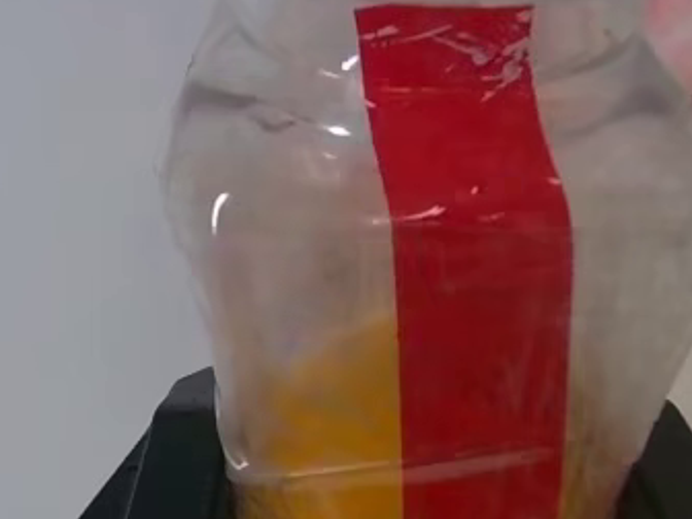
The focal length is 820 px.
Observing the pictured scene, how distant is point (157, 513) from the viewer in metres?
0.061

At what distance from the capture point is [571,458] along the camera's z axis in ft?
0.205

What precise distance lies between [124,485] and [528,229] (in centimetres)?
3.8

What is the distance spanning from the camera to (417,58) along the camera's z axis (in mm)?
66

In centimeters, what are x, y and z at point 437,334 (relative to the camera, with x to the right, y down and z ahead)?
(0.7, 0.5, 5.9)

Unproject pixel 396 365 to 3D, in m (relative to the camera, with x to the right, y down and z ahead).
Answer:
(0.004, 0.008, 0.059)

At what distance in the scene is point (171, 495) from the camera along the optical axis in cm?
6.3

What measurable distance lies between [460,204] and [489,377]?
0.013 meters

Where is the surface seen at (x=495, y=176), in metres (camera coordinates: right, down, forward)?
(0.011, -0.006, 0.059)

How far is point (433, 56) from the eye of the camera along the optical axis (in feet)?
0.217

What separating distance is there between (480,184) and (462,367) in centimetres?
1.3

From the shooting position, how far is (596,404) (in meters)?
0.062

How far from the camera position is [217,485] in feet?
0.215

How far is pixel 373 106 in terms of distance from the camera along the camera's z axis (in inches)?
2.56

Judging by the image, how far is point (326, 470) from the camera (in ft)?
0.206
